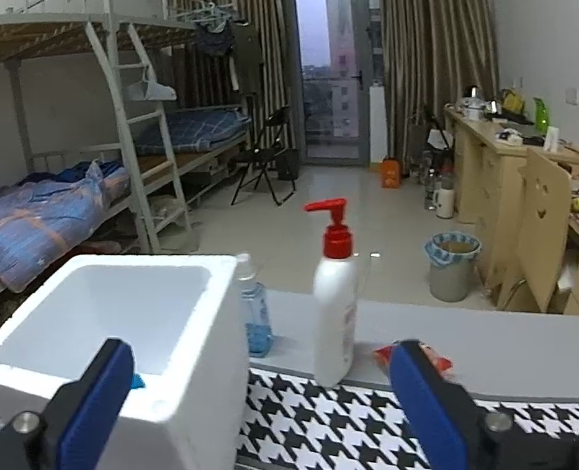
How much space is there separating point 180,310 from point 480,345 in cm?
35.7

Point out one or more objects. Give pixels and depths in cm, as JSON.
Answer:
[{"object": "houndstooth tabletop", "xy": [323, 426], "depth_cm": 33.9}, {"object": "bunk beds", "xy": [24, 217], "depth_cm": 124.2}]

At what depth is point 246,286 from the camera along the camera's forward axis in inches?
15.97

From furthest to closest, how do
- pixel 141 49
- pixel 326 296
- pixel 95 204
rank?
pixel 141 49 → pixel 95 204 → pixel 326 296

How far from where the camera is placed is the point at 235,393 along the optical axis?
0.303 m

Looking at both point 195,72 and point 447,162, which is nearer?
point 447,162

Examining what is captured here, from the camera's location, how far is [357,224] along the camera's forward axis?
2614 mm

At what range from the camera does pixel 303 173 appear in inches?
151.36

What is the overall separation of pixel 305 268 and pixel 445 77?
2465mm

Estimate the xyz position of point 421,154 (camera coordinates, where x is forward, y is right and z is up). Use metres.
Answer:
(3.170, 1.171, 0.711)

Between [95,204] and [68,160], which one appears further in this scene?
[68,160]

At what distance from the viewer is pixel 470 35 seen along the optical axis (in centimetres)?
295.0

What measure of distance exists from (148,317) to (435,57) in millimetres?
3638

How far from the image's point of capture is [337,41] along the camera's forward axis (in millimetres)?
3499

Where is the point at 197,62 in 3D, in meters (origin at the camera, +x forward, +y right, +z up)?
(3.723, -0.968, 1.864)

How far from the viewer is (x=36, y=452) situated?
61mm

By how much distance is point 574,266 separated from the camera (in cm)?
83.8

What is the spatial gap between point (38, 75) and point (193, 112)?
163.5 centimetres
